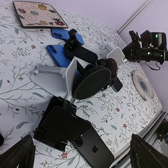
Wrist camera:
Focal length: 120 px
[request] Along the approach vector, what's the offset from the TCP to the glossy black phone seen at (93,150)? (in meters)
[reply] About 0.098 meters.
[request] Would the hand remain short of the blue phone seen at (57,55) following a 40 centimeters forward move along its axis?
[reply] Nope.
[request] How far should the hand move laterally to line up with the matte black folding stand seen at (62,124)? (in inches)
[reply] Left 1.3 inches.
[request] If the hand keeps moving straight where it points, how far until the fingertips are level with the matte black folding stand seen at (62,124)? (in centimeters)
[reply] About 7.7 centimeters.
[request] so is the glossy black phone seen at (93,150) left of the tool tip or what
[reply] Nope.
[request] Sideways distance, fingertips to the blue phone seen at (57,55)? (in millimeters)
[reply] Left 75 millimeters.
